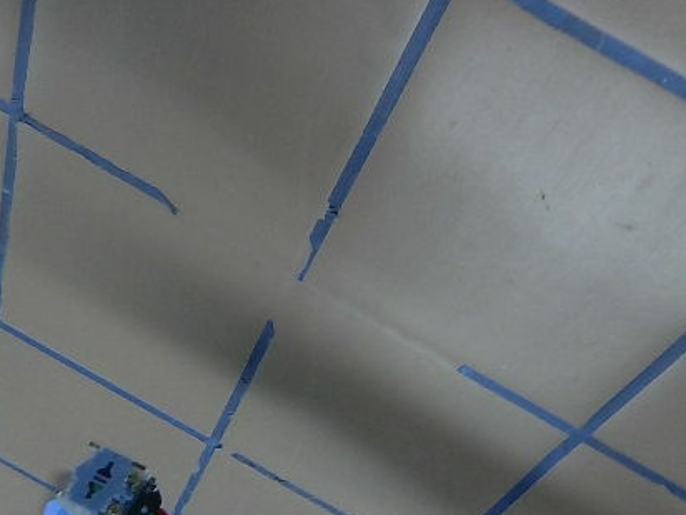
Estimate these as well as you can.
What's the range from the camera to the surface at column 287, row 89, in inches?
19.1 in
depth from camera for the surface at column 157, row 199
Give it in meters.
0.567 m
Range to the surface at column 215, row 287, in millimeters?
601 mm
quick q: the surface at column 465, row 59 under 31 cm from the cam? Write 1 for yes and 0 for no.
0
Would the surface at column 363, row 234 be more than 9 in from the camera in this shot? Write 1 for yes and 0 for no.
1
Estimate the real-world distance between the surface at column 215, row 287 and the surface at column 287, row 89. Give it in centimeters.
18.5 cm
